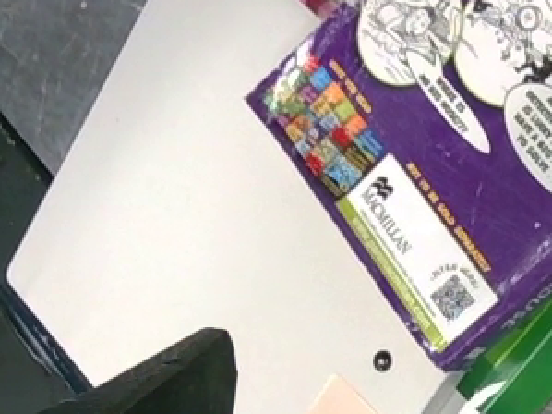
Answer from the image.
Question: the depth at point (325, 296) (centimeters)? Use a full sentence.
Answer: From where the picture was taken, point (325, 296) is about 32.2 centimeters away.

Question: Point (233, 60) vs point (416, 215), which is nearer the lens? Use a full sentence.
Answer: Between point (233, 60) and point (416, 215), the one that comes first in depth is point (416, 215).

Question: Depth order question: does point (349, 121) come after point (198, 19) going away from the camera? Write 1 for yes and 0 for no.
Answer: 0

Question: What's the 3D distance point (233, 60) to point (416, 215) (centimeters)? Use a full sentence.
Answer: The 3D distance between point (233, 60) and point (416, 215) comes to 13.6 centimeters.

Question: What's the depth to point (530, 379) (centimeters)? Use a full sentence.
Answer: From where the picture was taken, point (530, 379) is about 28.5 centimeters away.

